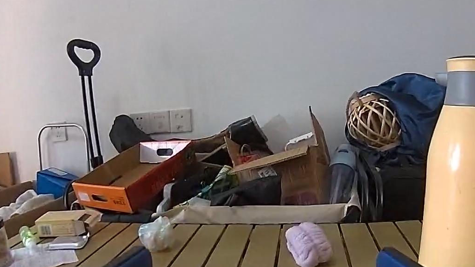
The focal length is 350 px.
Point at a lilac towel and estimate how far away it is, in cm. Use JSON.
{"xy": [309, 247], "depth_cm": 50.7}
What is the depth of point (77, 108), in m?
1.302
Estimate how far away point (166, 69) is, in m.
1.251
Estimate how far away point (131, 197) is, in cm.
80.5
